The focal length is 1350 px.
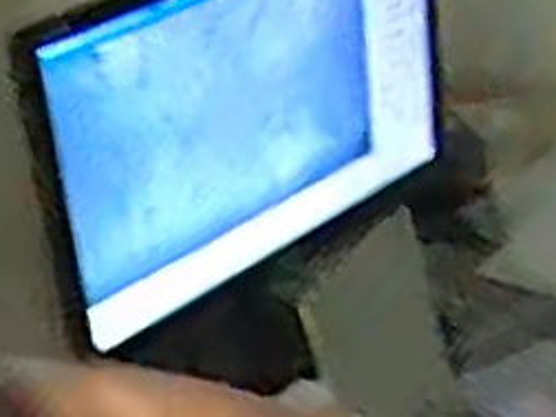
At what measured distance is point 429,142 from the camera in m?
1.319

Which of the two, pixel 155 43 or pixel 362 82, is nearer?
pixel 155 43

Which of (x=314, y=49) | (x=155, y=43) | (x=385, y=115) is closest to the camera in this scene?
(x=155, y=43)

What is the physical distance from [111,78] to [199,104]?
0.084m

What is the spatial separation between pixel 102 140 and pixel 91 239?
7.9 centimetres

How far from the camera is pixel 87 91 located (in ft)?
3.333

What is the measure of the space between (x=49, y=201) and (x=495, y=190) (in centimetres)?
52.5

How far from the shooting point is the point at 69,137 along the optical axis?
3.344 ft

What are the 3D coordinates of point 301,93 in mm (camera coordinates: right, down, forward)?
(20, -99, 1162)

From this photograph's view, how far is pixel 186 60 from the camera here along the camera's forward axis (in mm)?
1053

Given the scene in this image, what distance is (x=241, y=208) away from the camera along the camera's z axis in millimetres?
1140

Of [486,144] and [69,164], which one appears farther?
[486,144]

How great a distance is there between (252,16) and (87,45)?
0.492ft

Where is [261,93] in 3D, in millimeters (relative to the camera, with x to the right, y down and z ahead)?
(-14, -95, 1119)

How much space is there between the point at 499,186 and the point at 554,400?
13.74 inches

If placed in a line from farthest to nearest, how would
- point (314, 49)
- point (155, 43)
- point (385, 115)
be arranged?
1. point (385, 115)
2. point (314, 49)
3. point (155, 43)

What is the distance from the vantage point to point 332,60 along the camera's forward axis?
1.179 m

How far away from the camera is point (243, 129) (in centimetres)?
110.6

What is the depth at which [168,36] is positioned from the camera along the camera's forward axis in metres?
1.031

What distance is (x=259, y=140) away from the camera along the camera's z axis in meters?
1.124

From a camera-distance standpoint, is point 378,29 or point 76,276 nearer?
point 76,276

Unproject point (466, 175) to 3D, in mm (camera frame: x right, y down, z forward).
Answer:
(192, -34, 1368)

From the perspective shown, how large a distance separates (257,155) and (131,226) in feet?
0.405
